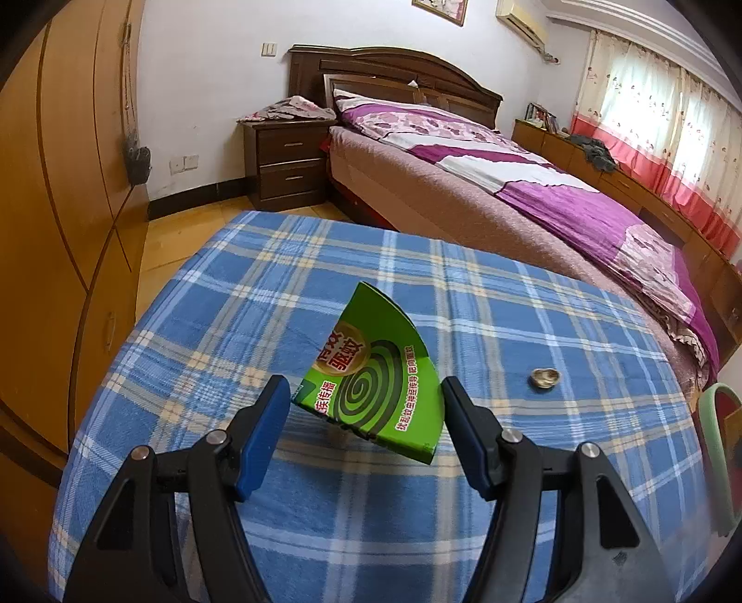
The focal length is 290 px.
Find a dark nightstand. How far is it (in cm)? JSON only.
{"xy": [288, 158], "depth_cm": 131.0}
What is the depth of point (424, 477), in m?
0.123
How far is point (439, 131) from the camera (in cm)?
146.2
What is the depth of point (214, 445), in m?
0.069
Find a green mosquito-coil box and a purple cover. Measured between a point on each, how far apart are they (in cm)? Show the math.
Green mosquito-coil box: at (371, 376), depth ~ 12.0 cm
Purple cover: at (534, 186), depth ~ 81.0 cm
Gap across the image ~ 73.4 cm
Depth gap = 81.0 - 12.0 = 69.0 cm
Total distance = sqrt(gap across the image**2 + depth gap**2) = sqrt(73.4**2 + 69.0**2) = 100.7 cm
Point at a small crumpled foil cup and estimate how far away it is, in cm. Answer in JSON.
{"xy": [544, 377], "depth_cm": 17.3}
